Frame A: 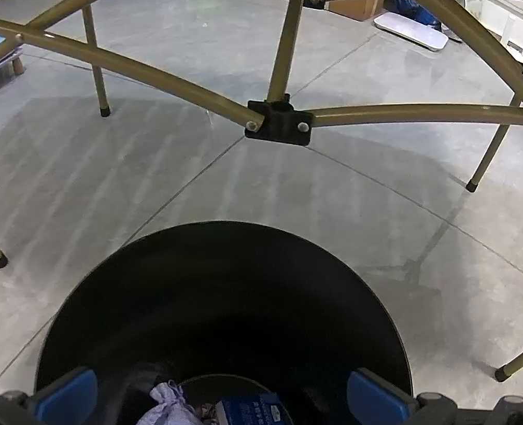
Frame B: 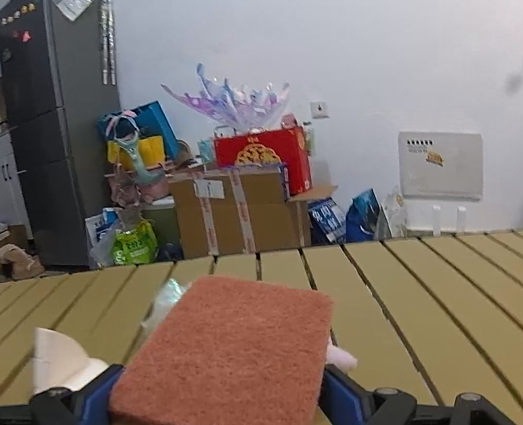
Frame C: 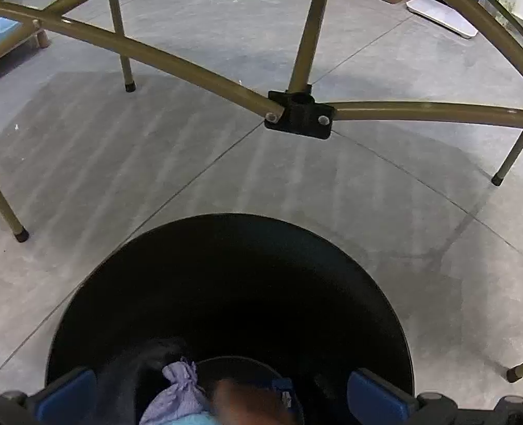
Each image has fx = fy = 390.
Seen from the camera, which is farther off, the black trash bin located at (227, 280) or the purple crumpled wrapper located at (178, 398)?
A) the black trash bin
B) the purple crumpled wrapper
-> B
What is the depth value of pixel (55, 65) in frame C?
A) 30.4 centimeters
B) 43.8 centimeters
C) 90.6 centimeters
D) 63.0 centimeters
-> C
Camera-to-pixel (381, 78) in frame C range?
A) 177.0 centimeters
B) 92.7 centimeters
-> B
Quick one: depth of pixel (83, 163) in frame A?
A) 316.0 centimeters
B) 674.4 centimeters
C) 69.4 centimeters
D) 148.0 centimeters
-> C
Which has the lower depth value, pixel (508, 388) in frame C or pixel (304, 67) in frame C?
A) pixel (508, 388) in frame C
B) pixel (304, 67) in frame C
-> B
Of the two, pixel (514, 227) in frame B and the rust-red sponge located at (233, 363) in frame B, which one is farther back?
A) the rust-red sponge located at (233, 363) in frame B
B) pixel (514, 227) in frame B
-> B
